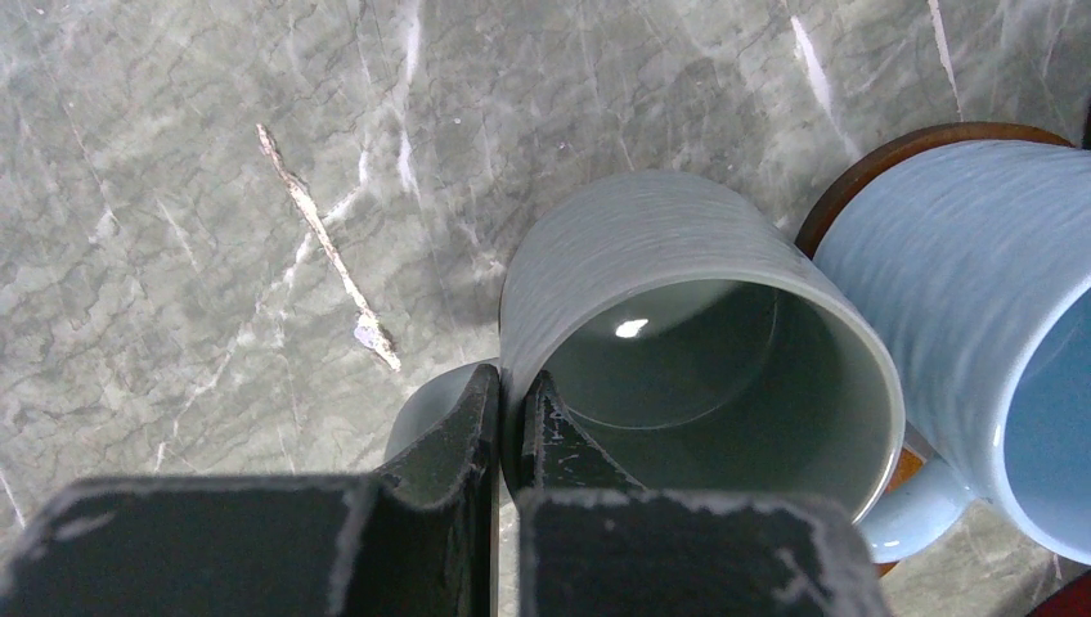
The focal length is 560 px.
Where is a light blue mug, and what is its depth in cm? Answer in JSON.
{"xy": [952, 253], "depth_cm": 13.6}
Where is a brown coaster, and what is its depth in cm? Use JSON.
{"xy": [929, 138], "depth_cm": 17.9}
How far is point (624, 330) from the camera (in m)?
0.193
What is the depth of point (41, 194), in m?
0.211
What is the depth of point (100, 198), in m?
0.210
